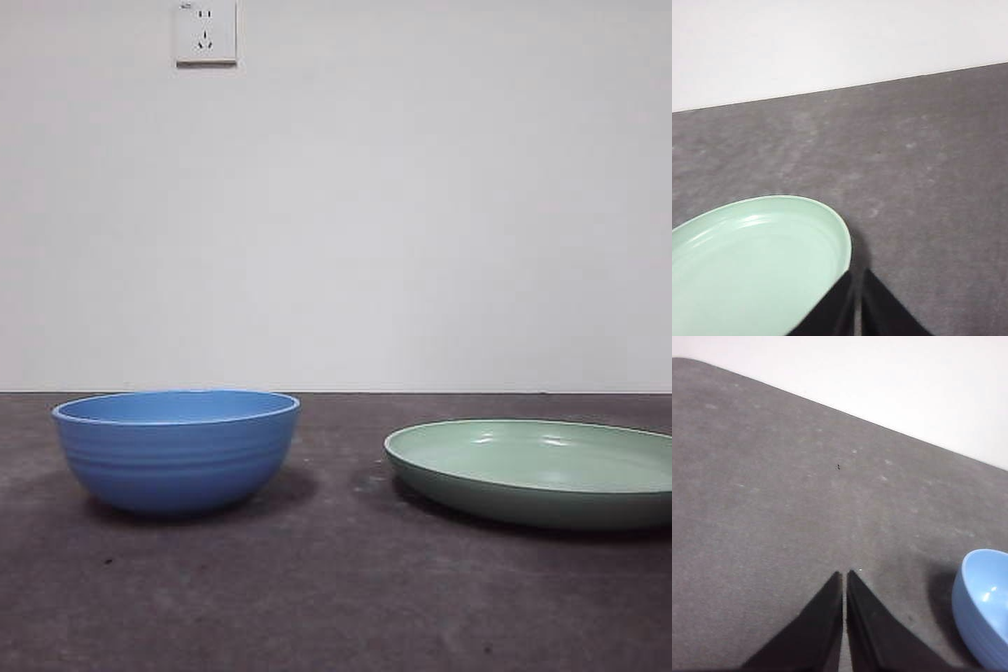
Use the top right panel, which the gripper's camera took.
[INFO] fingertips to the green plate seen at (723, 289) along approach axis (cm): 15.4
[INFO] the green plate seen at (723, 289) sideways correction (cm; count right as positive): -11.1
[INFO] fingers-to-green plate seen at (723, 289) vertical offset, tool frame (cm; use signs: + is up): -11.3
